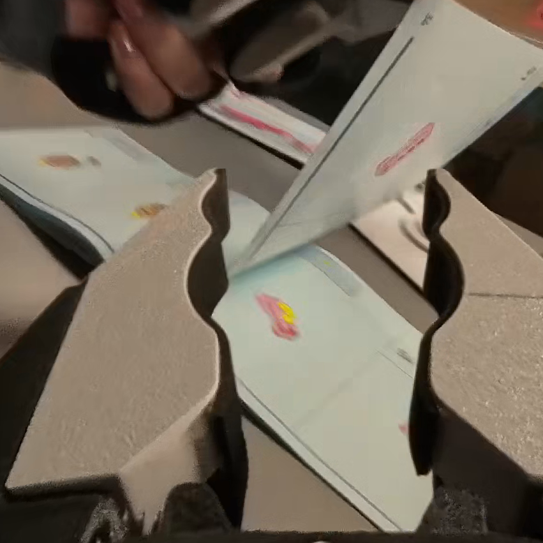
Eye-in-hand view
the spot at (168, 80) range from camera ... 20.9 cm
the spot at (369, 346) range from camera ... 27.2 cm
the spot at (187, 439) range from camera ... 7.2 cm
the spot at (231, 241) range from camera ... 30.0 cm
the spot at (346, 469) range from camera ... 20.5 cm
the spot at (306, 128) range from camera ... 58.7 cm
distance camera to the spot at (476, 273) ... 9.2 cm
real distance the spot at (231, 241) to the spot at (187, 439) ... 23.2 cm
